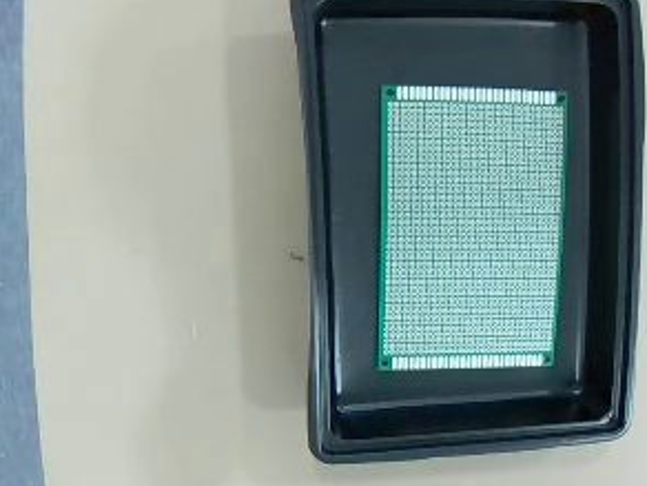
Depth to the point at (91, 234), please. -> ~32.1cm.
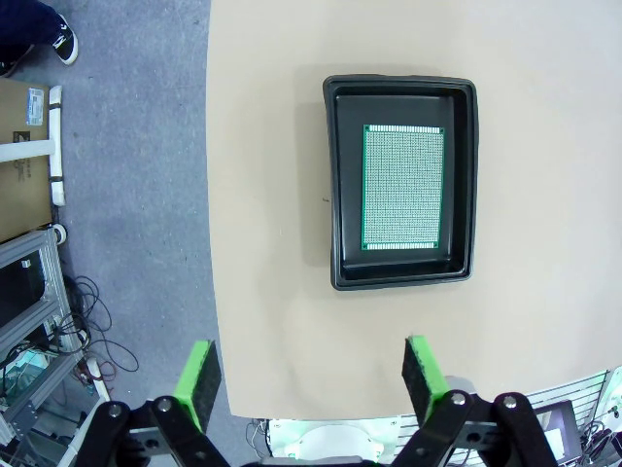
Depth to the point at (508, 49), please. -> ~28.7cm.
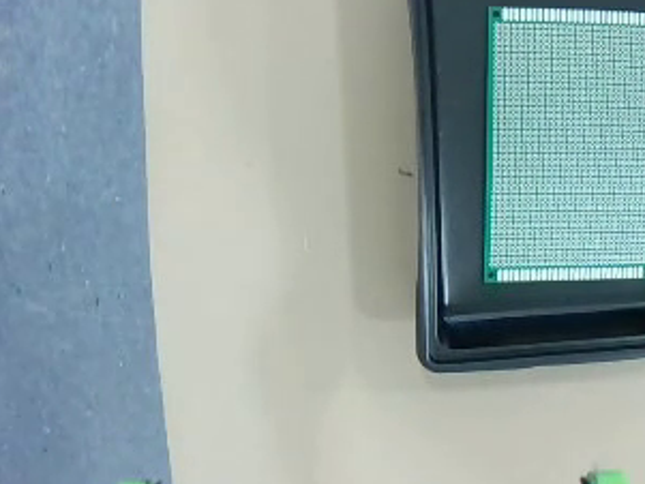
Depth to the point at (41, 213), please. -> ~126.9cm.
